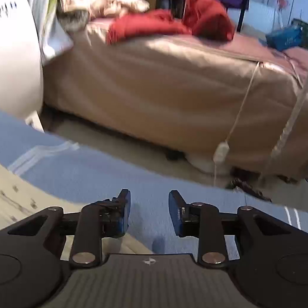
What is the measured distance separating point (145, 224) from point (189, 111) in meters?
0.706

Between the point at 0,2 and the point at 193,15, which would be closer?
the point at 0,2

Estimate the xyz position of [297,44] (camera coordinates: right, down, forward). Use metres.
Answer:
(0.815, -0.594, 0.936)

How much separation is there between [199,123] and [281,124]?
327mm

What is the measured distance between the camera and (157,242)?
0.597 ft

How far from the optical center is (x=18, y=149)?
0.240 metres

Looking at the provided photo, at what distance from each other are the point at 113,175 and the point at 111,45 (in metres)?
0.741

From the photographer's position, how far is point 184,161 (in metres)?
1.096

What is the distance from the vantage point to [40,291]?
1.60 inches

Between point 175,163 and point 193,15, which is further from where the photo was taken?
point 175,163

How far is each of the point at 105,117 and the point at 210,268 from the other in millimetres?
1008

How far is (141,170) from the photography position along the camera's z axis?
24.6cm

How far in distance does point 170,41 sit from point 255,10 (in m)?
2.147

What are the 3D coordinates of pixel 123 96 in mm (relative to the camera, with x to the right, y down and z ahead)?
(-128, -245, 907)

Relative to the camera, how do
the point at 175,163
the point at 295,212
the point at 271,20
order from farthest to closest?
the point at 271,20, the point at 175,163, the point at 295,212

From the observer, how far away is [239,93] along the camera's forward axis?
2.408 ft

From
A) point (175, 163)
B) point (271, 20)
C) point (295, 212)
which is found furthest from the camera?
point (271, 20)

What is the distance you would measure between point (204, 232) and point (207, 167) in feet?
3.192

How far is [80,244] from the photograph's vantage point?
0.064 meters

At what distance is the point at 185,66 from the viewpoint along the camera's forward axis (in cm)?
74.6

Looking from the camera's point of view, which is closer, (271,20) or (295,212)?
(295,212)

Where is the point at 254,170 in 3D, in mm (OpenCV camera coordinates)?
(448, 81, 913)

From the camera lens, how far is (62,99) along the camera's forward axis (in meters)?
1.049
